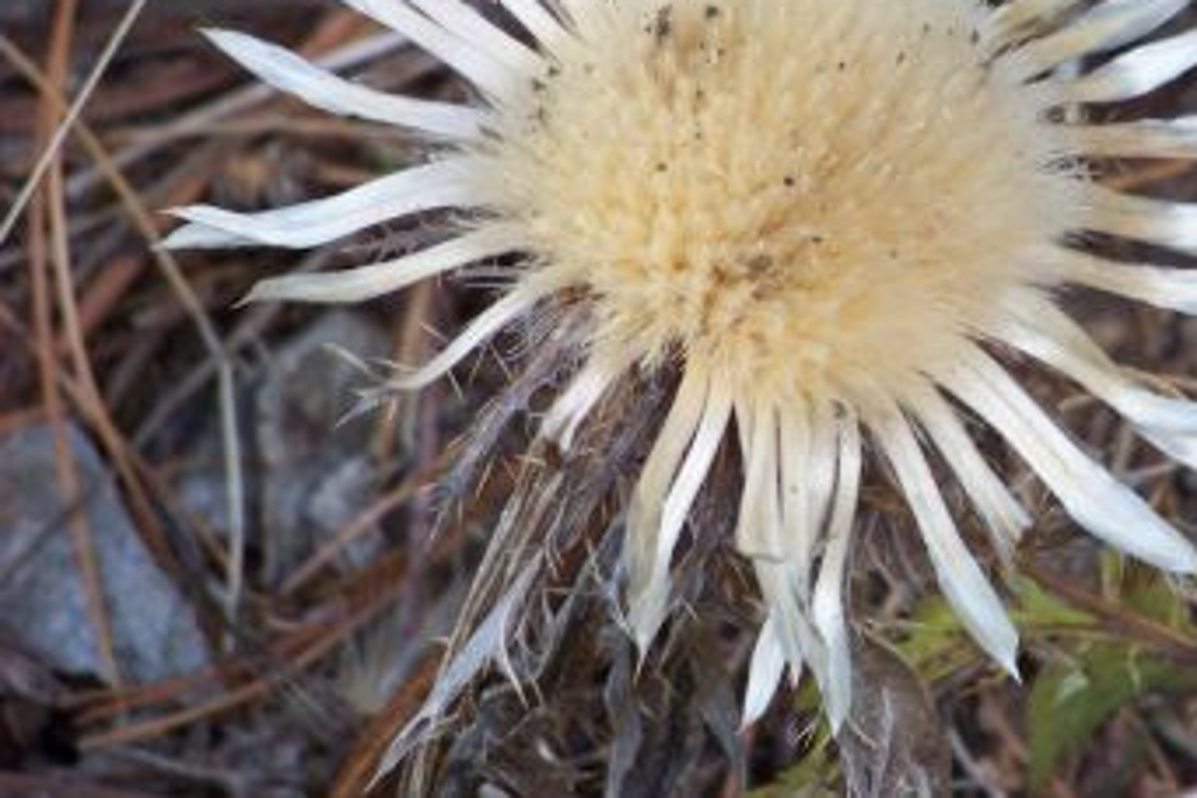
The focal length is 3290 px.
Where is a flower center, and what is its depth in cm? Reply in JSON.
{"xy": [785, 166], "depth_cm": 23.1}
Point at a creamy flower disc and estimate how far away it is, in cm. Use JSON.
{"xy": [771, 155], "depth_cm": 23.1}
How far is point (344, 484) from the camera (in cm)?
29.9
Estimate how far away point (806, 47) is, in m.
0.23
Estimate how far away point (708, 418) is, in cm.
23.3
